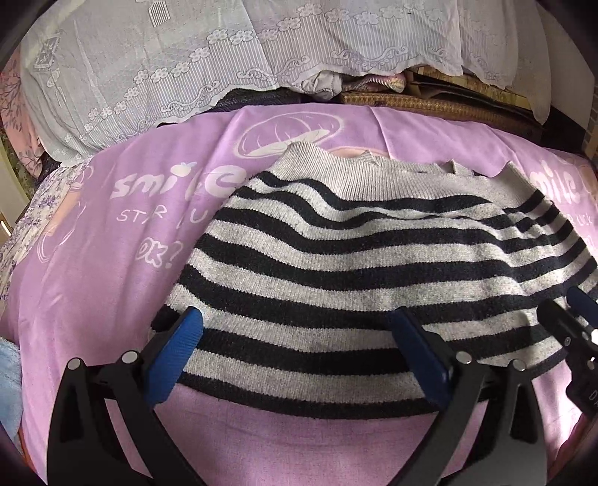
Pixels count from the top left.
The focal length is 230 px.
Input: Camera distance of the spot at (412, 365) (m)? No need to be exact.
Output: 0.08
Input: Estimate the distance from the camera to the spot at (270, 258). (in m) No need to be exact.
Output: 0.15
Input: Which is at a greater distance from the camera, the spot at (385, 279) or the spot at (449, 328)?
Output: spot at (385, 279)
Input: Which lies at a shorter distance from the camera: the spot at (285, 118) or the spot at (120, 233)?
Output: spot at (120, 233)
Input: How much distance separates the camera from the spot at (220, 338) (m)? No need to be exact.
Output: 0.12
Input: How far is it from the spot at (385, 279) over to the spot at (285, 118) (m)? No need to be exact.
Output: 0.31
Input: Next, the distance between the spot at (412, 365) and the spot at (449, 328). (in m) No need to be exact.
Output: 0.04
